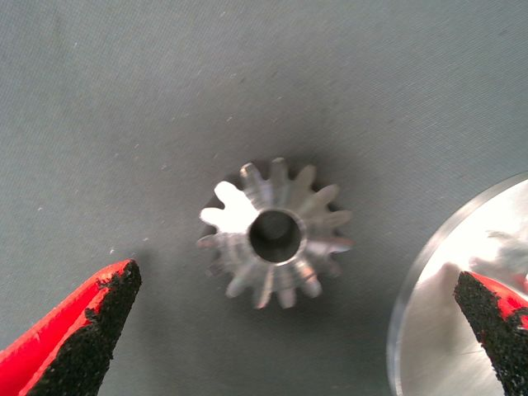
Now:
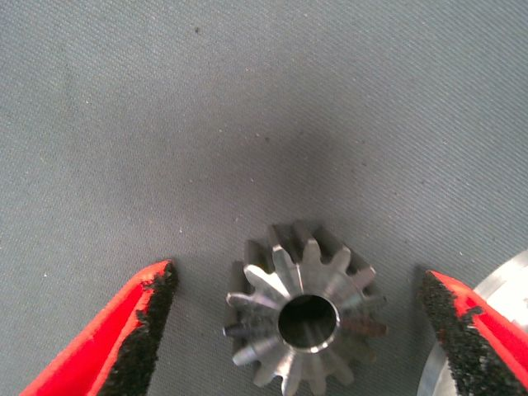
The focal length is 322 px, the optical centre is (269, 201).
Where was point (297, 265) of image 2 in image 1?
[266, 181]
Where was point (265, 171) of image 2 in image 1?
[241, 110]
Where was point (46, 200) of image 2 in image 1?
[40, 140]
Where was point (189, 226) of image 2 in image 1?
[172, 163]
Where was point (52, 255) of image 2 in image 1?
[47, 191]
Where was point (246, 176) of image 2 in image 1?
[223, 115]
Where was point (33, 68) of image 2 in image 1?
[24, 14]
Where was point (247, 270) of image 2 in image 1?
[219, 187]
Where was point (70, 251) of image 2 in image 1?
[63, 187]
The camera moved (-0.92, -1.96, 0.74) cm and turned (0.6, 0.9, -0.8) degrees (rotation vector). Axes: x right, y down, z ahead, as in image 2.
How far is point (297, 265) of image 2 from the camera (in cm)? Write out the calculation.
Match in image 1: (266, 181)
Lens distortion: small
Corrected for the turn = (266, 181) rotated by (-0.6, -0.9, 0.8) degrees = (261, 184)
Shift in y = 184 - 265 = -81 px
Pixels from centre = 184 - 201 = -17 px
Depth = (focal length * move down - pixels from centre * move ahead) / shift = (322 * (-1.96) - (-17) * 0.74) / (-81) = (-631.12 - (-12.58)) / (-81) = -618.54 / (-81) = 7.6 cm
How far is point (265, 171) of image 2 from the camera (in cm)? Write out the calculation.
Match in image 1: (241, 110)
Lens distortion: small
Corrected for the turn = (241, 110) rotated by (-0.6, -0.9, 0.8) degrees = (237, 113)
Shift in y = 113 - 171 = -58 px
Pixels from centre = 113 - 201 = -88 px
Depth = (focal length * move down - pixels from centre * move ahead) / shift = (322 * (-1.96) - (-88) * 0.74) / (-58) = (-631.12 - (-65.12)) / (-58) = -566 / (-58) = 9.8 cm
